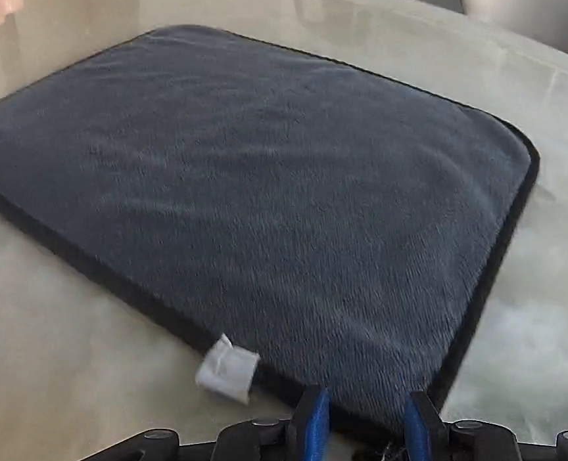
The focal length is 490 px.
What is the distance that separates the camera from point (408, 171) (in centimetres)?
26.9

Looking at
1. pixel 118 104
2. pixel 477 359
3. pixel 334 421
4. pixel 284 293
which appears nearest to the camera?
pixel 334 421

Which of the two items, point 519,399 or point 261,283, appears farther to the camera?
point 261,283

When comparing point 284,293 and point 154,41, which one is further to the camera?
point 154,41

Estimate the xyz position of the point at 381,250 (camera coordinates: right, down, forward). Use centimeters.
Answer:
(4.4, 0.9, 22.0)

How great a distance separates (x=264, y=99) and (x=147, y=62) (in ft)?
0.403

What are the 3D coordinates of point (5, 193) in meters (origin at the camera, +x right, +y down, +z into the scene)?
(-0.159, -0.025, 0.246)

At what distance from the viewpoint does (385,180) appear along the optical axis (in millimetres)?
262

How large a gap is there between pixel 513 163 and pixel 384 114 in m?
0.091

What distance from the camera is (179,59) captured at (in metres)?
0.382

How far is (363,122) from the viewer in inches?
12.15

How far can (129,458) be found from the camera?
7.9 centimetres

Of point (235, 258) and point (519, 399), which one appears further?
point (235, 258)

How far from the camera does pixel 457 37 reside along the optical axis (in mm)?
500

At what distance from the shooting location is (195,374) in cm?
16.8

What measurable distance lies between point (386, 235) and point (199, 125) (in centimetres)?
14.1

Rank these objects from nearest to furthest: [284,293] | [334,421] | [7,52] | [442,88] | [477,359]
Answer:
[334,421] → [477,359] → [284,293] → [442,88] → [7,52]

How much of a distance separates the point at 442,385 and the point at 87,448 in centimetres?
12.9

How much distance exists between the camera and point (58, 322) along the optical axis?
183 mm

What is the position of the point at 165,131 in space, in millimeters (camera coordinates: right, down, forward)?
(-73, -61, 292)

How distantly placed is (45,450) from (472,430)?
13.7 cm

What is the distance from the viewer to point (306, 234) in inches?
8.87

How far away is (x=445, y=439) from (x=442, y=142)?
0.785ft
